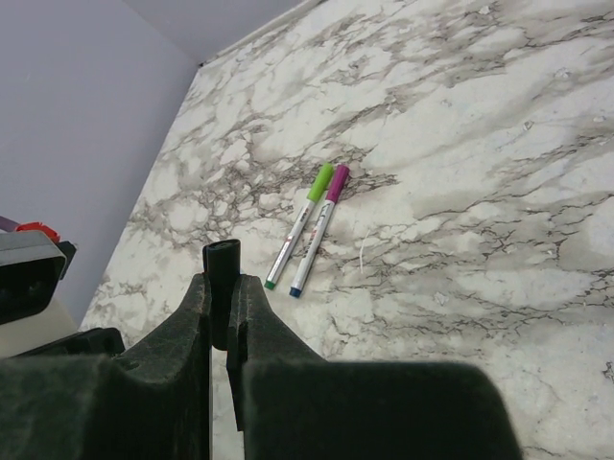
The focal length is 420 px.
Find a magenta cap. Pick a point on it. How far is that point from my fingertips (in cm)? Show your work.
Where the fingertips would meet: at (229, 284), depth ≈ 14.9 cm
Magenta cap: at (342, 172), depth ≈ 41.1 cm
Forward = object depth - fingertip depth = 41.1 - 14.9 = 26.2 cm
Right of the fingertips ≈ 10.0 cm
Down from the fingertips ≈ -7.8 cm
Distance = sqrt(forward^2 + right^2 + down^2) = sqrt(26.2^2 + 10.0^2 + (-7.8)^2) = 29.1 cm
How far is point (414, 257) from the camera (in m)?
0.32
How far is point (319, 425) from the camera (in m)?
0.03
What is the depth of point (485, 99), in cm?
34.0
